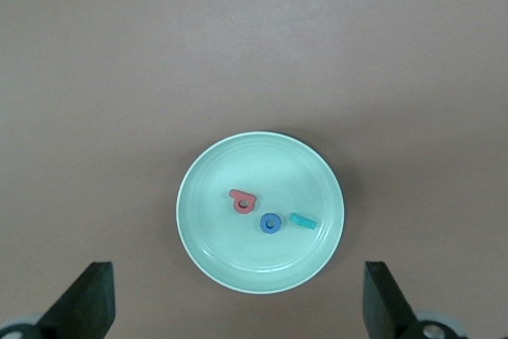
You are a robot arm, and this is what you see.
Q: I'm curious how wide the green plate located at (267,165) is. [cm]
A: Around 19.8 centimetres, I'd say.
Q: What's the camera depth reading for the green plate located at (267,165) (cm)?
A: Around 51.4 centimetres.
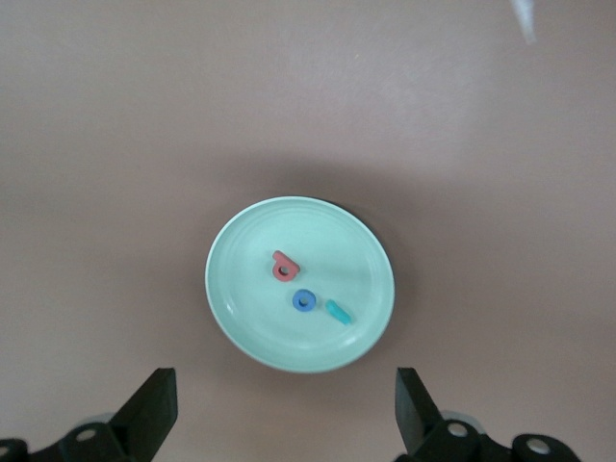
Q: What's the camera depth reading for the green plate located at (343,262) (cm)?
A: Around 39.5 centimetres.
